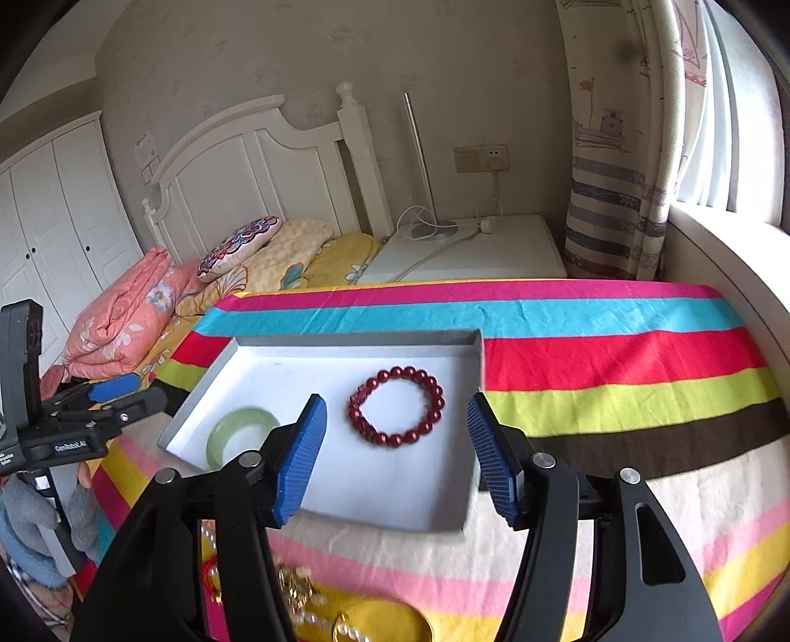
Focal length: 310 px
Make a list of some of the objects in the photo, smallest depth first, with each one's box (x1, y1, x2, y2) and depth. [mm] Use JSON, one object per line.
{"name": "white shallow box", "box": [159, 331, 481, 532], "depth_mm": 182}
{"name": "green jade bangle", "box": [206, 407, 280, 471], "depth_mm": 251}
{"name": "patterned pillow", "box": [197, 216, 282, 283], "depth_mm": 894}
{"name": "white wooden bed", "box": [142, 82, 394, 263], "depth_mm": 1000}

